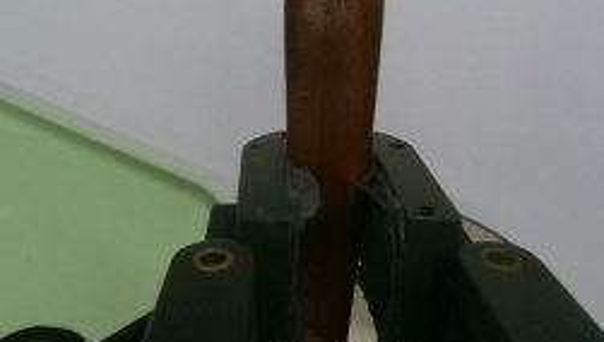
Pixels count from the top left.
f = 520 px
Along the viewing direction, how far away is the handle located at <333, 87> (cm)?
Its depth is about 8.5 cm.
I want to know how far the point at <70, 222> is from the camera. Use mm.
That's 257 mm.
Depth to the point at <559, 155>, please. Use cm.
The point at <559, 155> sits about 27.5 cm away.
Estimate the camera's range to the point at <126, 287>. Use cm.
The depth is 24.7 cm.
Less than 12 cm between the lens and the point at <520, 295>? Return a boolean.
true
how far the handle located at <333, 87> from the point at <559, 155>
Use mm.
About 230 mm, straight-line.
